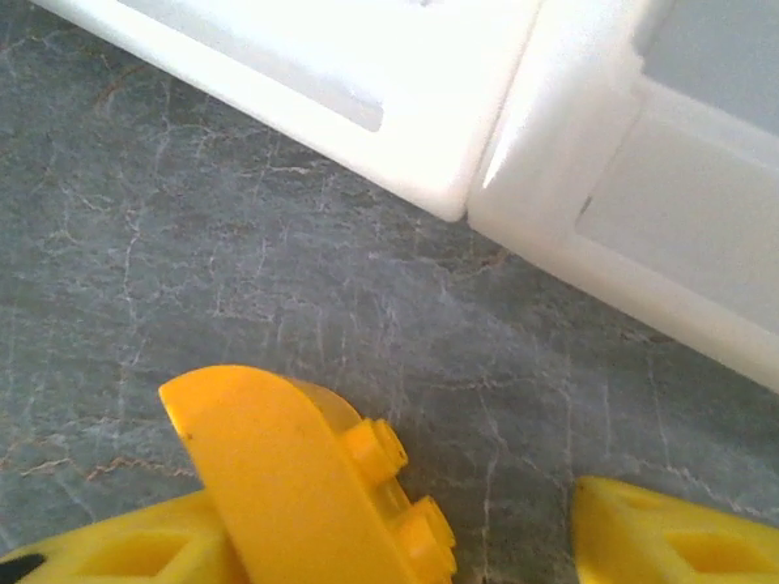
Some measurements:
Gripper-to-yellow brick seen at [314, 495] alignment offset, please.
=> Left: 0.6 in, up: 0.8 in
